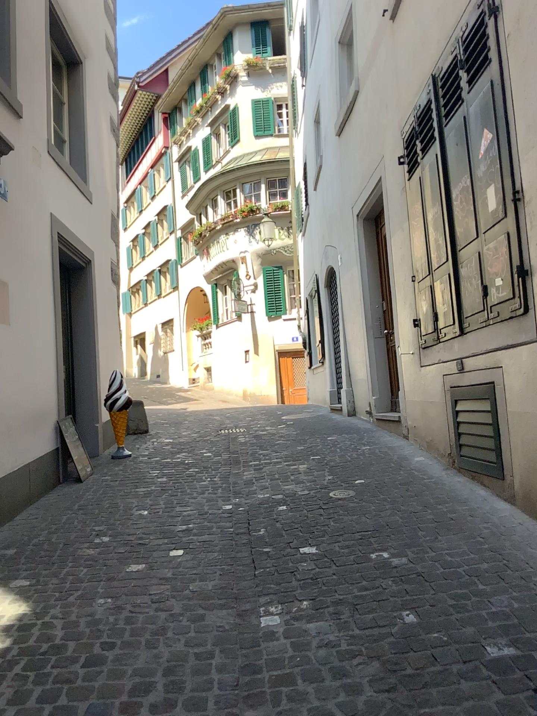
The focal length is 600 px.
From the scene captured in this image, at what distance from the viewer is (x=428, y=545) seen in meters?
3.23

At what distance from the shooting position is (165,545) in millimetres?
3562

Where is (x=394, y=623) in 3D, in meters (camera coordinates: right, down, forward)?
(0.51, 1.10, 2.45)

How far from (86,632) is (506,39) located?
3.64 m

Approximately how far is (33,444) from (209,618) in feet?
9.03

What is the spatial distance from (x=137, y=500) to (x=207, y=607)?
1.92 meters

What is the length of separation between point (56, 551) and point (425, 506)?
2.32 m

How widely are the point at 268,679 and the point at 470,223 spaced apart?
3.13 meters

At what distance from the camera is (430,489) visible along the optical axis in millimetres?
4227

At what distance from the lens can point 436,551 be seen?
124 inches

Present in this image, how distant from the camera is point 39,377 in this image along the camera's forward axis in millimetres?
4953

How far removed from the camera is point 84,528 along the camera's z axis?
3.93m

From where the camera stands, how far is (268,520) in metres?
3.93

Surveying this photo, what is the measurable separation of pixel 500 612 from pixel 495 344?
1794 mm

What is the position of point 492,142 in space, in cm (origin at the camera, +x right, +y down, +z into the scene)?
(133, -128, 357)

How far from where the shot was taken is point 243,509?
4207 millimetres

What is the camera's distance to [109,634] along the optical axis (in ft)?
8.25

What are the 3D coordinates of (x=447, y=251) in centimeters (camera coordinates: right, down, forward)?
(135, -79, 454)
